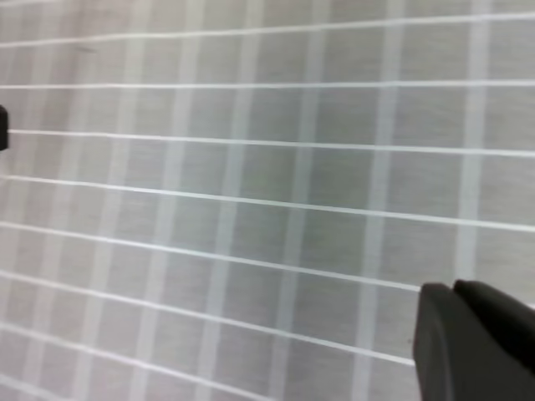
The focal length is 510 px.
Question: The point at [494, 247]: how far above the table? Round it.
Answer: ~0.00 meters

